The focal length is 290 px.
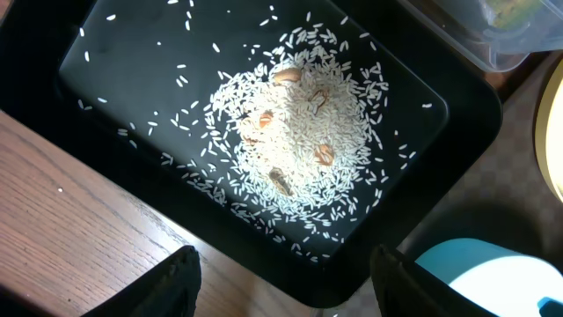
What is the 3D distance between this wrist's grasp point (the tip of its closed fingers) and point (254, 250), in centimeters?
12.5

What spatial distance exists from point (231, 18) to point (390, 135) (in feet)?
0.46

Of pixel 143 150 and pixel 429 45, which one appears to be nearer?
pixel 429 45

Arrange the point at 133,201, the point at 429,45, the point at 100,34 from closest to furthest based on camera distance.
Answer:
the point at 429,45 < the point at 100,34 < the point at 133,201

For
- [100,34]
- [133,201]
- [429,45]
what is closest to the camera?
[429,45]

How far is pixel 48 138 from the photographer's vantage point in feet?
0.57

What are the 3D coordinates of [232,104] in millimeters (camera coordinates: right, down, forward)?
(-37, -39, 206)

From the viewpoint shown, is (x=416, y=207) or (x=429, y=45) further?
(x=416, y=207)

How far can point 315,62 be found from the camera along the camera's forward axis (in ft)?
0.66

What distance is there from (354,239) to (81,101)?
231 mm

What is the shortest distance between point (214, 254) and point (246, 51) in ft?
0.53

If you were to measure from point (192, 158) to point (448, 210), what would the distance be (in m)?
0.21

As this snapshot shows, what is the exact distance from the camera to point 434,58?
0.18 meters

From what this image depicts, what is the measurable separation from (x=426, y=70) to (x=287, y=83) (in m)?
0.10

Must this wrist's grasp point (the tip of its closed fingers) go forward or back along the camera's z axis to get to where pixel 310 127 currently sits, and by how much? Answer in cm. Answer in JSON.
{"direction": "forward", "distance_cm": 10.5}

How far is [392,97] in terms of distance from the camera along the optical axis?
0.681 feet

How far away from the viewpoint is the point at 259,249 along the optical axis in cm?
21.8

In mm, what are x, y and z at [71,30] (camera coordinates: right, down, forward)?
(-144, -87, 191)

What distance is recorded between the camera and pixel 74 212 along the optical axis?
0.740 ft

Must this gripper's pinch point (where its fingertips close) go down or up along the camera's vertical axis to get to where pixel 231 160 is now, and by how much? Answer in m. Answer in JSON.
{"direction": "up", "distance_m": 0.033}

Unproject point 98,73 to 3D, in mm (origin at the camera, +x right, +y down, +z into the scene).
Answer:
(-131, -61, 200)

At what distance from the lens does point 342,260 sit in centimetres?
22.9

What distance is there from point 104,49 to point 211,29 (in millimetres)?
77

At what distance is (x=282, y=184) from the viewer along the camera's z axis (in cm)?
21.7

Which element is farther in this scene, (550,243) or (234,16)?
(550,243)

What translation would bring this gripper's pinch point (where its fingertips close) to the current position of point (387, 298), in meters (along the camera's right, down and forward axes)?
(0.032, 0.008, -0.011)

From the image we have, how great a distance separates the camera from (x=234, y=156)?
0.21m
